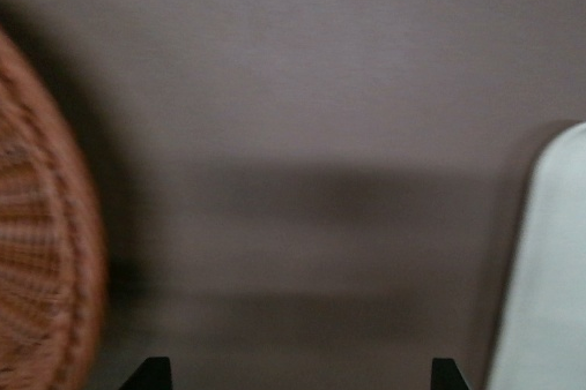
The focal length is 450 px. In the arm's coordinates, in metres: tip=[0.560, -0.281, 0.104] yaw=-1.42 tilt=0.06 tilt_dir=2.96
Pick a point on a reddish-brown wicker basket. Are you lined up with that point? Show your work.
Reddish-brown wicker basket: pixel (36, 264)
Spot straight below the gripper: (320, 269)
Gap right in the picture ≈ -0.160 m
Gap up in the picture ≈ 0.009 m
Picture right, in the arm's axes = (cos(yaw), sin(yaw)) = (cos(-1.42), sin(-1.42)) = (0.150, -0.989)
Picture up, in the arm's axes = (-sin(yaw), cos(yaw)) = (0.989, 0.150)
Move = gap right × picture right + gap up × picture up = -0.160 × (0.150, -0.989) + 0.009 × (0.989, 0.150) = (-0.015, 0.160) m
Goal = tip + move = (0.560, -0.281) + (-0.015, 0.160) = (0.545, -0.121) m
Distance to move = √((-0.015)² + 0.160²) = 0.161 m
Lined up (within 0.02 m)? 0.161 ≥ 0.02, so no
